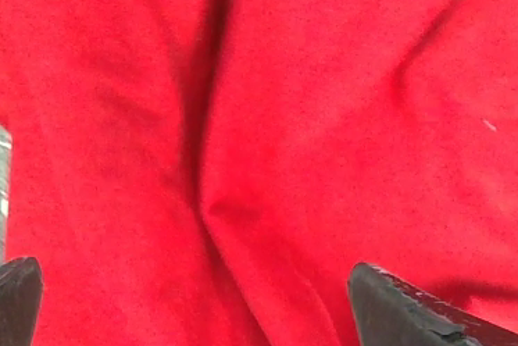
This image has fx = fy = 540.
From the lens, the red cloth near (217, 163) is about 22 centimetres away.
